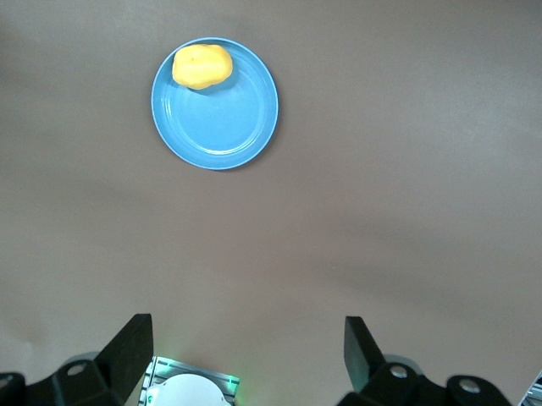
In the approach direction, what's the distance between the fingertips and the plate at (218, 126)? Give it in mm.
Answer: 392
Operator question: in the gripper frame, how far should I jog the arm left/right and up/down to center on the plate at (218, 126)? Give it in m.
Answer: left by 0.074 / up by 0.143
